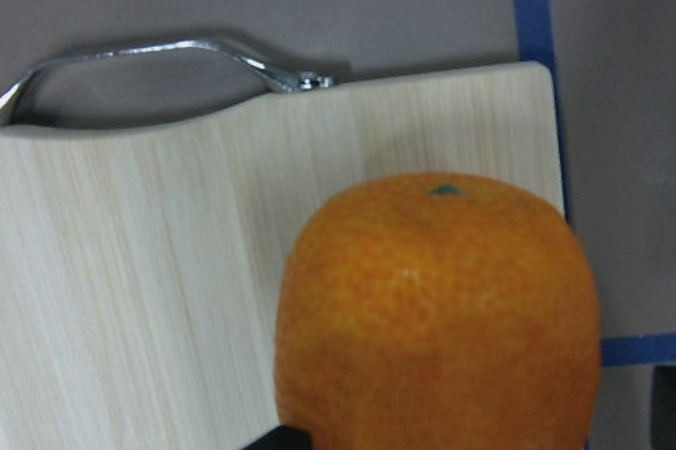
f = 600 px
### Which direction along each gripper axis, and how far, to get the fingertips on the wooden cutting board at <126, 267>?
100 mm to the left; 24 mm up; 25 mm forward.

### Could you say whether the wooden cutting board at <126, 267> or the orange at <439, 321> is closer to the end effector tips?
The orange.

